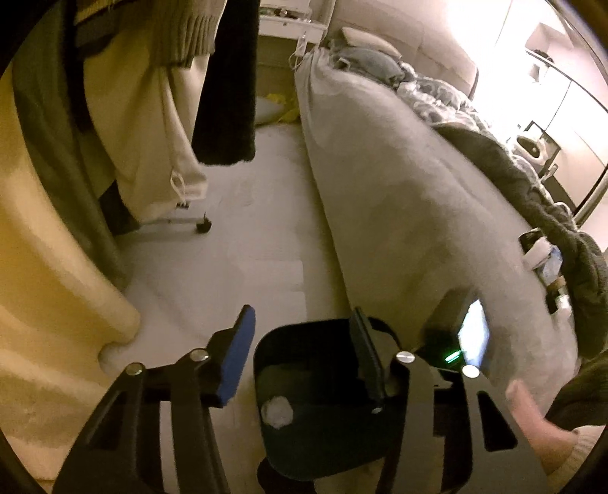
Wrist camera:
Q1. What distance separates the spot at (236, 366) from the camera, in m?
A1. Depth: 0.082 metres.

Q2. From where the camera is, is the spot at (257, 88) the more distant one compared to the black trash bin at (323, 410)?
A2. Yes

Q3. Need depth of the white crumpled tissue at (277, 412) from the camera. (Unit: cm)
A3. It's about 43.1 centimetres away.

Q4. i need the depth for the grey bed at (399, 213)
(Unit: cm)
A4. Close to 41.5 centimetres.

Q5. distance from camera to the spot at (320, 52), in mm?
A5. Maybe 999 millimetres.

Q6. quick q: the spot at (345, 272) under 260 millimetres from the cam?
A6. No

